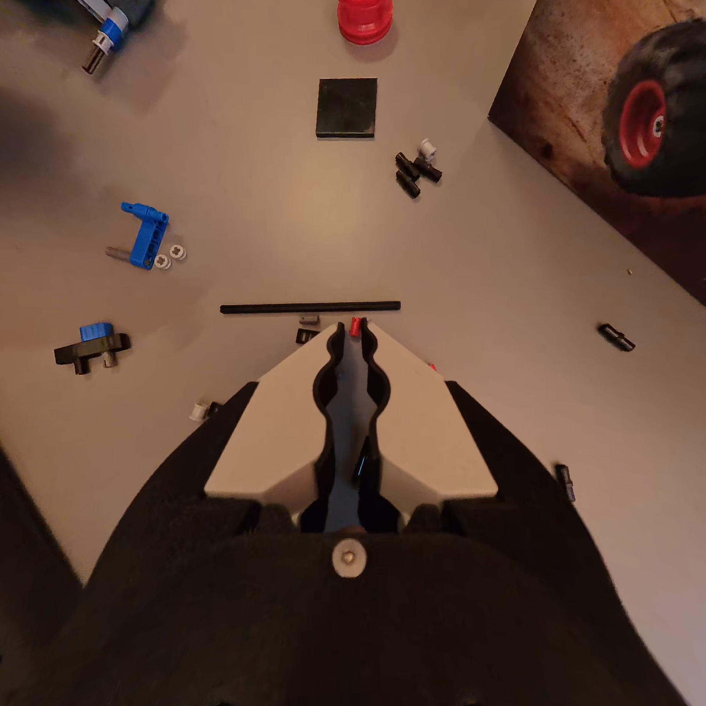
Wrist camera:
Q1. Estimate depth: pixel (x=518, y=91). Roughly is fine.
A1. About 0.14 meters from the camera.

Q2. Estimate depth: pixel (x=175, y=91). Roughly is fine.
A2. About 0.17 meters from the camera.

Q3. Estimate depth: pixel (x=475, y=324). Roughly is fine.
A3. About 0.15 meters from the camera.

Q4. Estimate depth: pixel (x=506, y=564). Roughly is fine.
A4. About 0.05 meters from the camera.

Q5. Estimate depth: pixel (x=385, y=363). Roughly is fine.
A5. About 0.10 meters from the camera.

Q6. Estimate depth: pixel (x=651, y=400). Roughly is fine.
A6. About 0.14 meters from the camera.

